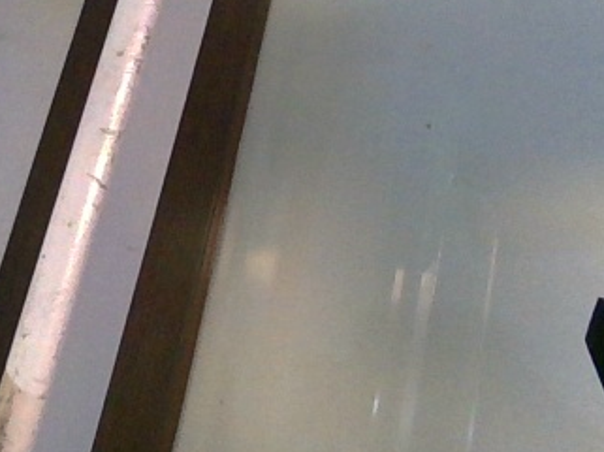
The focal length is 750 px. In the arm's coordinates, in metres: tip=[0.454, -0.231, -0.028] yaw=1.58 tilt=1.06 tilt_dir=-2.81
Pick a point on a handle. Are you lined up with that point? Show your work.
Handle: pixel (121, 119)
Going straight down, the gripper lands at: (484, 435)
Error right in the picture ≈ -0.014 m
Error up in the picture ≈ 0.025 m
Picture right, in the arm's axes = (cos(yaw), sin(yaw)) = (cos(1.58), sin(1.58)) = (-0.009, 1.000)
Picture up, in the arm's axes = (-sin(yaw), cos(yaw)) = (-1.000, -0.009)
Move = error right × picture right + error up × picture up = -0.014 × (-0.009, 1.000) + 0.025 × (-1.000, -0.009) = (-0.025, -0.014) m
Target = tip + move = (0.454, -0.231) + (-0.025, -0.014) = (0.429, -0.245) m
Length of the move = √((-0.025)² + (-0.014)²) = 0.029 m
Lined up (within 0.02 m)? 0.029 ≥ 0.02, so no
